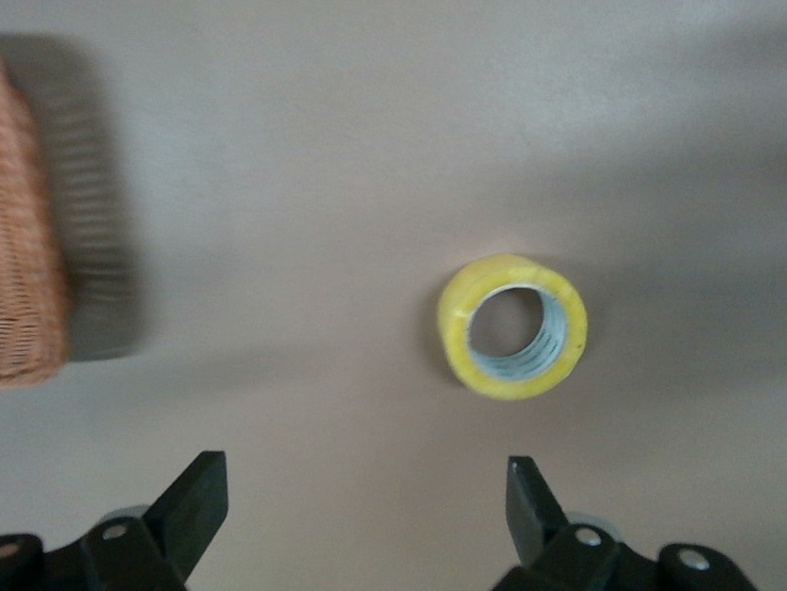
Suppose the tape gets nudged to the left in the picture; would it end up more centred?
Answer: Yes.
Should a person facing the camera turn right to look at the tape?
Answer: No.
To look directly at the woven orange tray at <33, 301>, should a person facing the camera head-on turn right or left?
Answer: Right.
